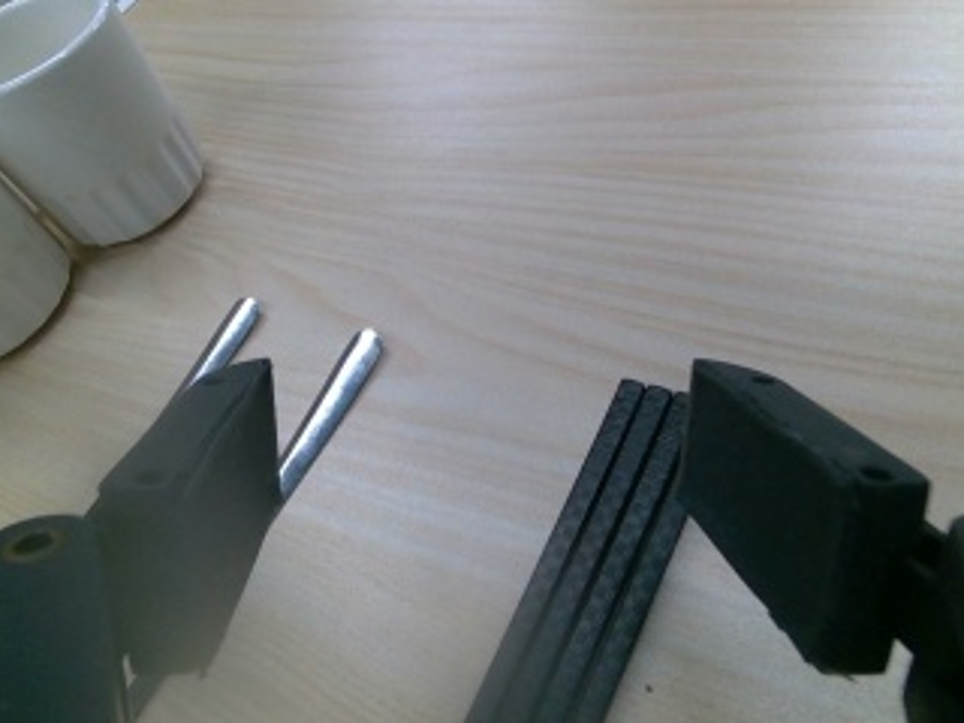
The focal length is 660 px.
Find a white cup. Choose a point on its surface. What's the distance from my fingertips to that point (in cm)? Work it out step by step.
Where the fingertips would meet: pixel (476, 398), depth ≈ 11.2 cm
White cup: pixel (46, 85), depth ≈ 19.1 cm
Ahead = object depth − fingertip depth = 19.1 − 11.2 = 7.9 cm
Right of the fingertips ≈ -12.0 cm
Down from the fingertips ≈ -8.7 cm
Distance = √(ahead² + right² + down²) = √(7.9² + (-12.0)² + (-8.7)²) = 16.8 cm
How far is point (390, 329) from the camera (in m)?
0.191
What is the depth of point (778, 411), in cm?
8.1
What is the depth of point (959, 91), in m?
0.189
